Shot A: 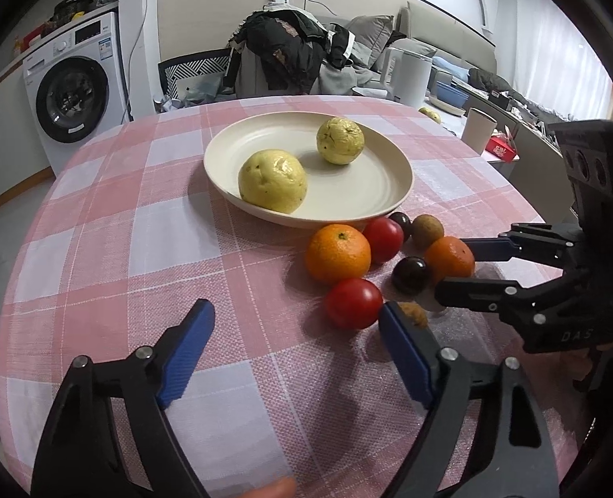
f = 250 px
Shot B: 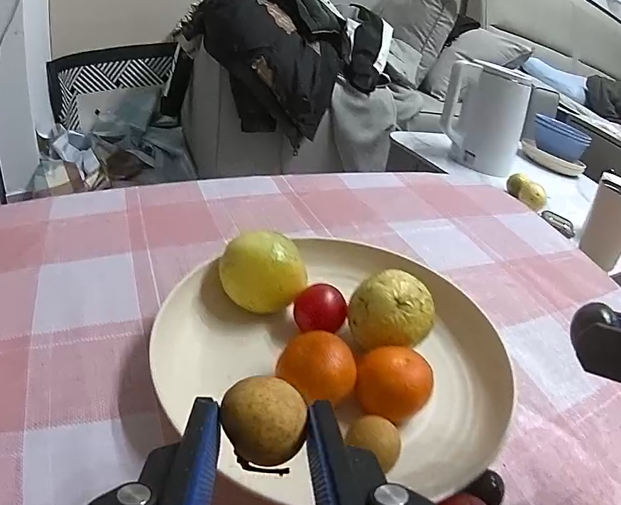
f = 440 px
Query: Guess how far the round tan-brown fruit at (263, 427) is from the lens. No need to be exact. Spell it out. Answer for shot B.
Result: ten centimetres
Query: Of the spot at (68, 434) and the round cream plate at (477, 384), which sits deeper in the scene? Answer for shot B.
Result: the round cream plate at (477, 384)
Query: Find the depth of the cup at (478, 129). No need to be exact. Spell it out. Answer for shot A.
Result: forty-five centimetres
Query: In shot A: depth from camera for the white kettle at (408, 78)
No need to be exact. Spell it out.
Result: sixty-three centimetres
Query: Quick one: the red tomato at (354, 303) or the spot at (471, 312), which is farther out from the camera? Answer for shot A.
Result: the spot at (471, 312)
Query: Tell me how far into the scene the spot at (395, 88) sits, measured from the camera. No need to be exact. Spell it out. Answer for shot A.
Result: sixty-eight centimetres
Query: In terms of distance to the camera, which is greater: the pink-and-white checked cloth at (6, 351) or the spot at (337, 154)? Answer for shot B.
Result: the spot at (337, 154)
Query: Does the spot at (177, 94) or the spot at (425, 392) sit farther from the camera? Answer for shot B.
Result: the spot at (177, 94)
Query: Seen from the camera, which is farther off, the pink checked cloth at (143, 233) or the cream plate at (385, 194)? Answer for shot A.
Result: the cream plate
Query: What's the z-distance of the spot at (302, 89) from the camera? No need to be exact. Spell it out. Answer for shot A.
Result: ninety-two centimetres
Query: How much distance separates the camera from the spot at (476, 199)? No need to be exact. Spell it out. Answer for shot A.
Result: twenty-four centimetres
